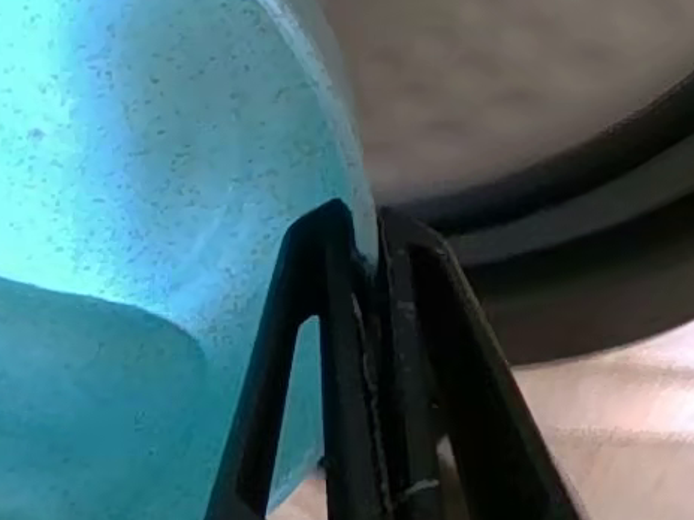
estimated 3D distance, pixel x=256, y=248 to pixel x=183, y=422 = 3.6 cm
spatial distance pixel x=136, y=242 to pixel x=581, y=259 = 11.3 cm
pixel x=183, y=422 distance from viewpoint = 17.9 cm
